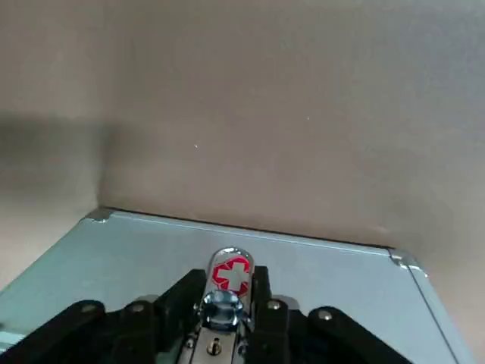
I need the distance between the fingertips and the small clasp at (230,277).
0.9 cm.

